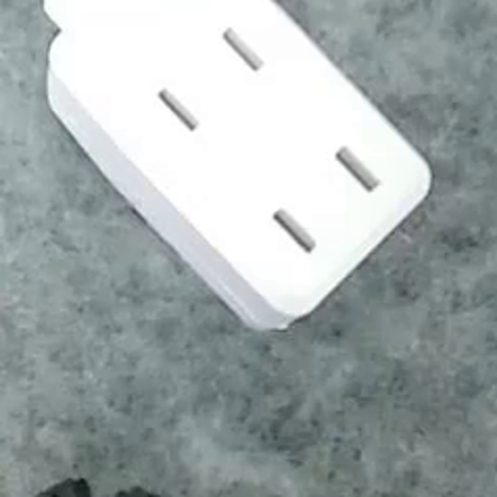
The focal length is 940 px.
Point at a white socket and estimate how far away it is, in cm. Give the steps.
Pixel: (237, 134)
Opposite edges: (125, 199), (302, 31)
Span in pixels = sqrt((302 - 125)^2 + (199 - 31)^2) = 244 px
Actual span ≈ 3.4 cm
Distance from the camera = focal length * actual span / span in pixels = 940 * 3.4 / 244 = 13.1 cm
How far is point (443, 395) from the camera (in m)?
0.146
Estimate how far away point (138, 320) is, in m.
0.142
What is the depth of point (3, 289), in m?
0.140
